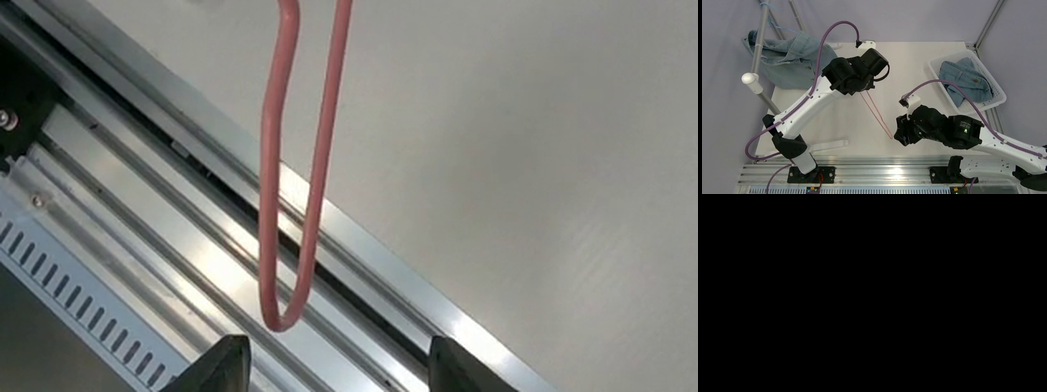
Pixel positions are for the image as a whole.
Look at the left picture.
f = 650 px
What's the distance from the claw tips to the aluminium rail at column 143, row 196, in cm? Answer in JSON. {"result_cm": 28.3}
